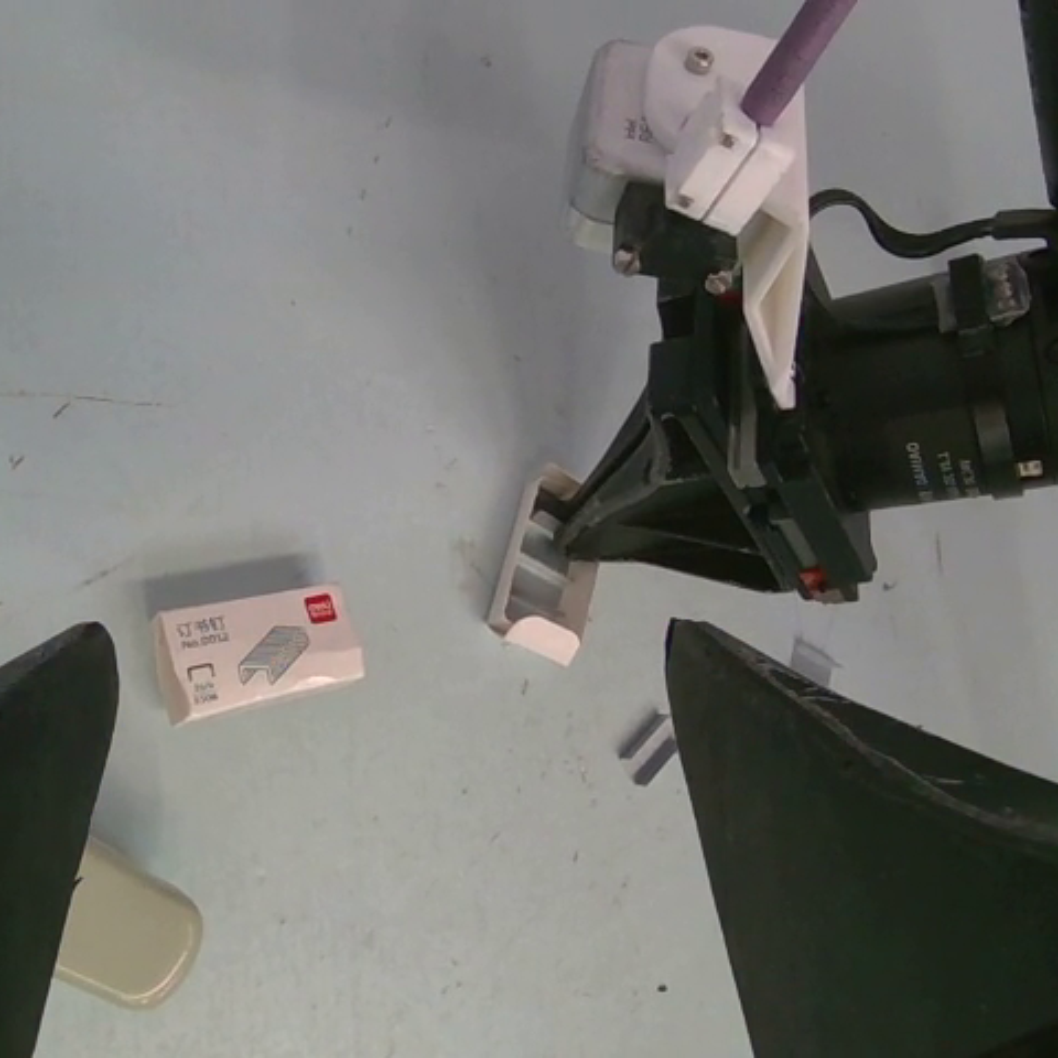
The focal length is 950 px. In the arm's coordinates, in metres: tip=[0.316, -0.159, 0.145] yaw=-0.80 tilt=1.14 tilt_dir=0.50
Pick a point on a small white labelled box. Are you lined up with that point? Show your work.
Small white labelled box: at (267, 649)
Spot straight below the gripper: (170, 669)
Error right in the picture ~ 0.027 m
Error up in the picture ~ 0.006 m
Picture right, in the arm's axes = (cos(yaw), sin(yaw)) = (cos(-0.80), sin(-0.80)) = (0.697, -0.717)
Picture up, in the arm's axes = (-sin(yaw), cos(yaw)) = (0.717, 0.697)
Move = error right * picture right + error up * picture up = 0.027 * (0.697, -0.717) + 0.006 * (0.717, 0.697) = (0.023, -0.015) m
New position = tip + move = (0.316, -0.159) + (0.023, -0.015) = (0.339, -0.174) m
Distance to move = sqrt(0.023**2 + (-0.015)**2) = 0.027 m
Lined up (within 0.02 m)? 0.027 >= 0.02, so no
